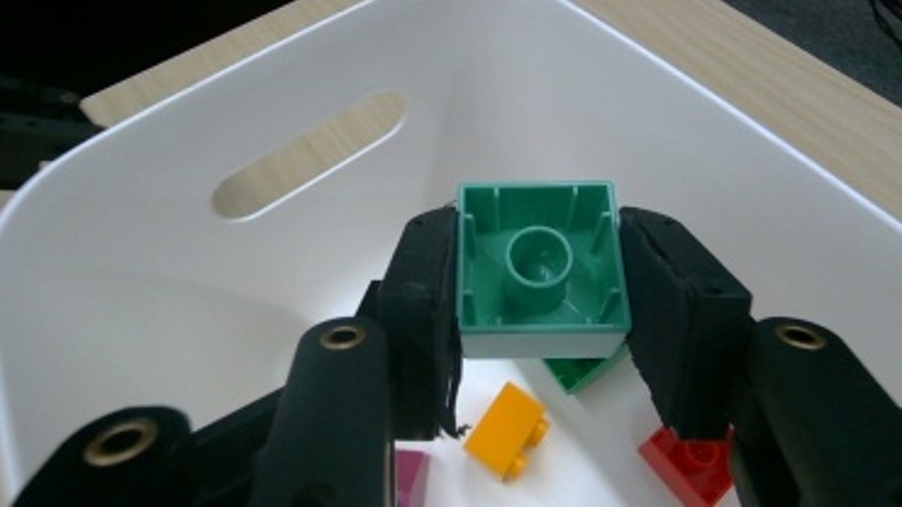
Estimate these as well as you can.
**If I want a cropped picture showing the red brick at pixel (688, 461) without the orange brick at pixel (508, 427), should I cut from the left or right side?**
left

**So that the arms' paths don't cross, which object should the right-hand arm in the image handle, the red brick at pixel (688, 461) or the orange brick at pixel (508, 427)?**
the red brick

